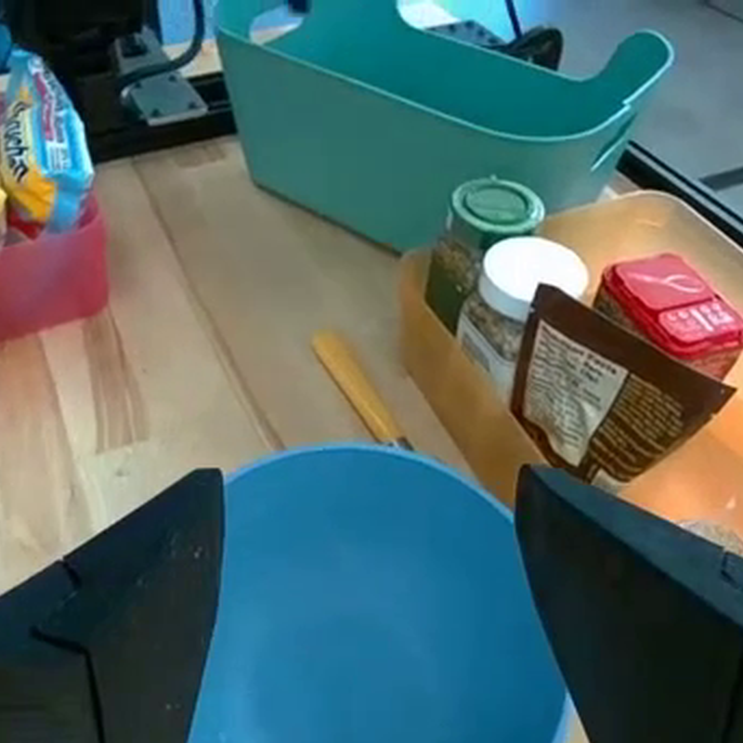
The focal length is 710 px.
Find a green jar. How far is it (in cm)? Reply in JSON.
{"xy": [499, 206], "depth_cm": 33.7}
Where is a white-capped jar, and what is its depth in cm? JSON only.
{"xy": [527, 261], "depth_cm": 31.1}
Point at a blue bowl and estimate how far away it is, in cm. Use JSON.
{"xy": [382, 674], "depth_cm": 28.5}
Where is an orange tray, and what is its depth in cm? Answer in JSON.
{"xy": [739, 479], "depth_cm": 36.4}
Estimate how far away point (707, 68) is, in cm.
260.2
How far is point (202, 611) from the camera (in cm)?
9.0
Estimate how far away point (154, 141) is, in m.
0.563
